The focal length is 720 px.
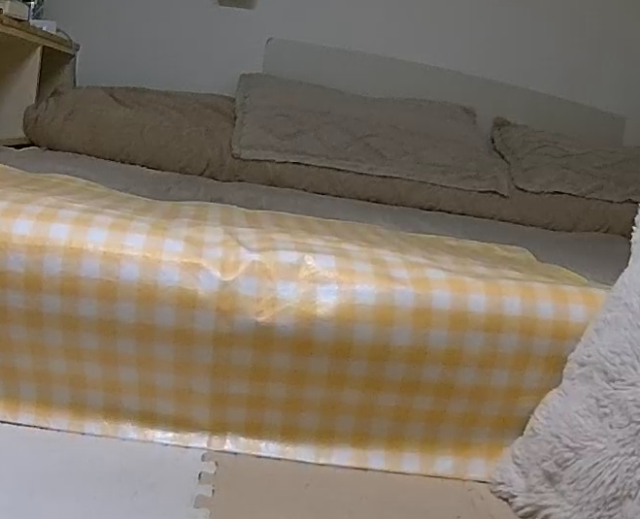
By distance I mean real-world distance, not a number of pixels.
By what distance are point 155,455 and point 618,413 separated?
0.469 meters

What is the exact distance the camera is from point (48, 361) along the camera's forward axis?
0.721m

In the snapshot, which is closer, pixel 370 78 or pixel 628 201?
pixel 628 201

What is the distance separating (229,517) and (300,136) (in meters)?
1.332

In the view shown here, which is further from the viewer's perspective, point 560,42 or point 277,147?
point 560,42

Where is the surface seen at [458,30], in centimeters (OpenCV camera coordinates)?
(43.3, -71.2, 213.1)

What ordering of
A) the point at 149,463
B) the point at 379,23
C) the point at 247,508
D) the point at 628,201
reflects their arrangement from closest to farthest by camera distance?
1. the point at 247,508
2. the point at 149,463
3. the point at 628,201
4. the point at 379,23

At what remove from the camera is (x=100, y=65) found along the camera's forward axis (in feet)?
6.744

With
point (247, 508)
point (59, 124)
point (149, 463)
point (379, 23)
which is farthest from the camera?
point (379, 23)

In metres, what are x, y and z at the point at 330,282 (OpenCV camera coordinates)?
(0.011, 0.023, 0.719)

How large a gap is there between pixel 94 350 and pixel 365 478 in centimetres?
31.8

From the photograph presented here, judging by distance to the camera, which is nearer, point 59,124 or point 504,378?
point 504,378

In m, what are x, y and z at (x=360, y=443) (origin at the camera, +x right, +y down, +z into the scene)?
(0.046, 0.200, 0.773)

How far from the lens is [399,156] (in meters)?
1.864

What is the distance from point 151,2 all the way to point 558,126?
4.284 feet

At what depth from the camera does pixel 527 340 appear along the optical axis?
0.739 meters

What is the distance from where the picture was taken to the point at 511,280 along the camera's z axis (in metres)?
0.758

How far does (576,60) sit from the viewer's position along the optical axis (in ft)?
7.129

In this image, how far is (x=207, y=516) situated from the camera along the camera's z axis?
623mm

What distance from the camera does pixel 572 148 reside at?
80.11 inches

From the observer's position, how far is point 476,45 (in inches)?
84.49

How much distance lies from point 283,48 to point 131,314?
156.5 centimetres

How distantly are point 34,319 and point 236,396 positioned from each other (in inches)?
8.90
